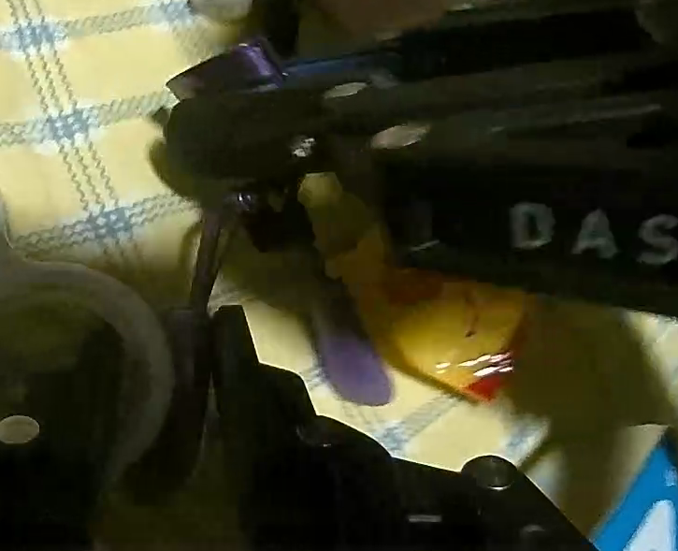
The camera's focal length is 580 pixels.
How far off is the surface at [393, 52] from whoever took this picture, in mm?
The surface at [393, 52] lies at roughly 121 mm from the camera.
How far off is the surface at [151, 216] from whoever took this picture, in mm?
The surface at [151, 216] lies at roughly 142 mm from the camera.
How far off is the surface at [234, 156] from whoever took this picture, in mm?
The surface at [234, 156] lies at roughly 111 mm from the camera.
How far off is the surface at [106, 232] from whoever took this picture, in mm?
The surface at [106, 232] lies at roughly 135 mm from the camera.
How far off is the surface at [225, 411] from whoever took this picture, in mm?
The surface at [225, 411] lies at roughly 94 mm from the camera.
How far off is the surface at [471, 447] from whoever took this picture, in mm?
The surface at [471, 447] lies at roughly 183 mm from the camera.
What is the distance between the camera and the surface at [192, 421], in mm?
The camera's distance to the surface at [192, 421] comes out to 123 mm.
